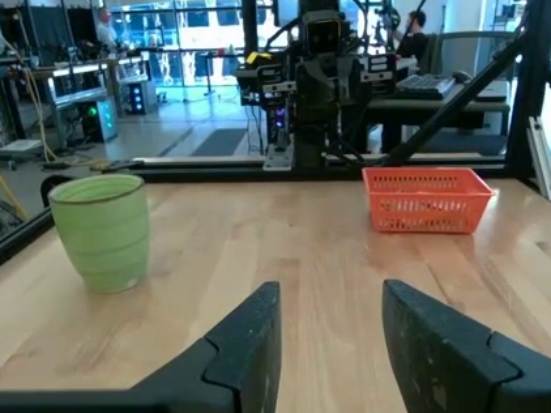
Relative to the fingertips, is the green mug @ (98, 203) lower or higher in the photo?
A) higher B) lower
A) higher
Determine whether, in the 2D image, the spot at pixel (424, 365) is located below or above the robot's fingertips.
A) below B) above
A) below
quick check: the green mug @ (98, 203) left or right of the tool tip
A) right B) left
B) left
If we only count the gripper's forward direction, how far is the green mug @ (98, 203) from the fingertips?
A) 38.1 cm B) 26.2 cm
B) 26.2 cm
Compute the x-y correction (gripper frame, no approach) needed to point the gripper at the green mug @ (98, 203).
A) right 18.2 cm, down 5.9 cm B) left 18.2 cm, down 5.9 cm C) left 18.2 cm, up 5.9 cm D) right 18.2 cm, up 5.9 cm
B) left 18.2 cm, down 5.9 cm
